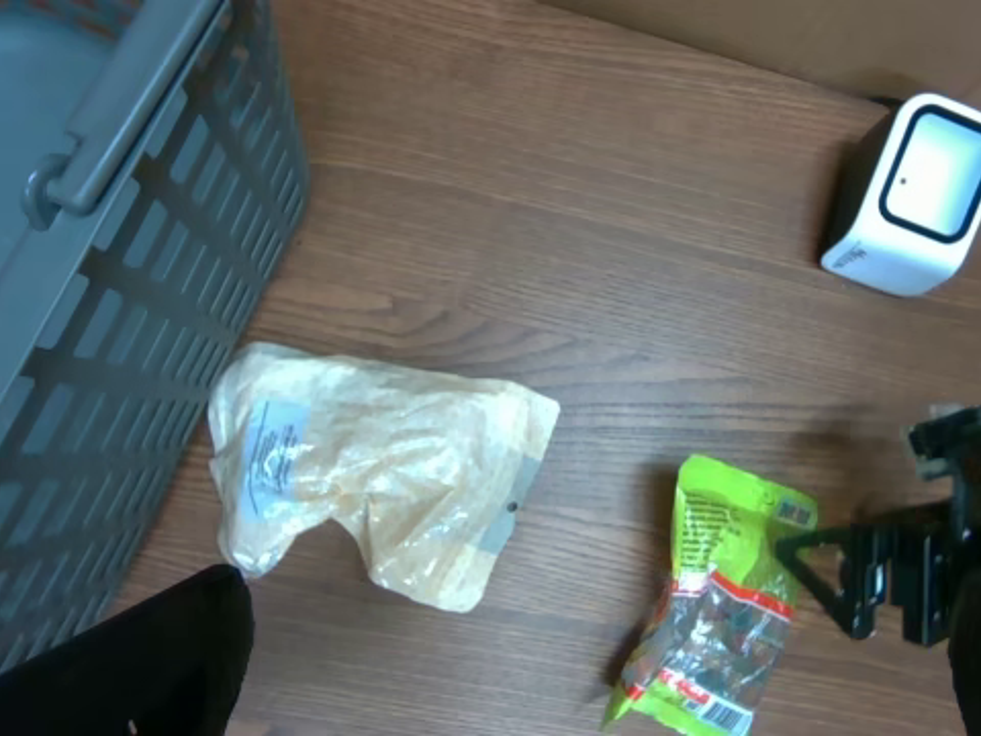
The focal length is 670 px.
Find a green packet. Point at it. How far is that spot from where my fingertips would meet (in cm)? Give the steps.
Where the fingertips would meet: at (585, 605), depth ≈ 9.5 cm
Green packet: at (699, 665), depth ≈ 42.3 cm
Ahead = object depth - fingertip depth = 42.3 - 9.5 = 32.8 cm
Right of the fingertips ≈ 7.0 cm
Down from the fingertips ≈ 15.5 cm
Distance = √(ahead² + right² + down²) = √(32.8² + 7.0² + 15.5²) = 36.9 cm
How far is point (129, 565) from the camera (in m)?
0.396
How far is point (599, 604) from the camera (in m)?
0.462
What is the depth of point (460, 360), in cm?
46.8
